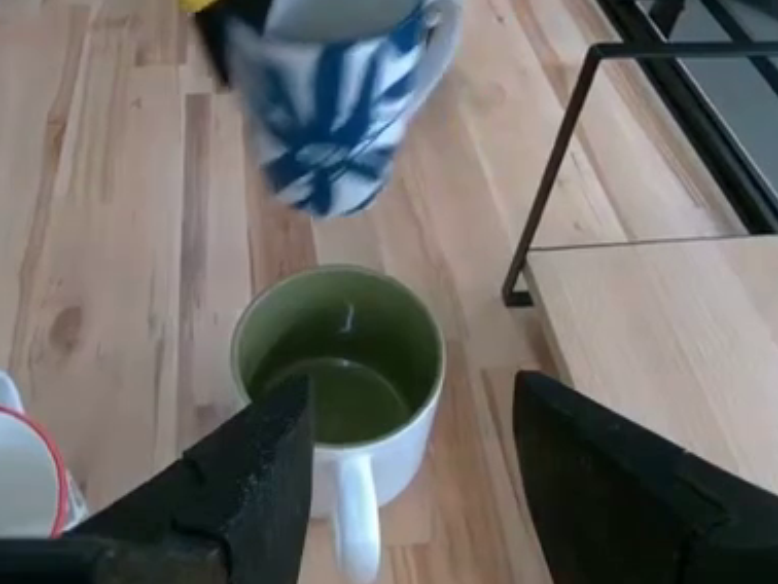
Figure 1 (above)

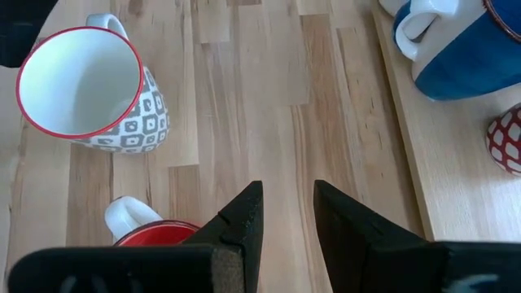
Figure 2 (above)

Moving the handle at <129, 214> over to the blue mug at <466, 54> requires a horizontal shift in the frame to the right.
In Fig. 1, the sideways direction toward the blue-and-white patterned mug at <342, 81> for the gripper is left.
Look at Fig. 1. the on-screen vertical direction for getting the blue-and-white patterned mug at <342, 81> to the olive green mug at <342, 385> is down
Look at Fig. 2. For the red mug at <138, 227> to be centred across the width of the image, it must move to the right.
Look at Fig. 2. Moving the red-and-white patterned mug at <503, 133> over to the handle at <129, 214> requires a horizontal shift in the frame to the left.
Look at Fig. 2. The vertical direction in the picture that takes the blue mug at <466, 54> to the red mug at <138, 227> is down.
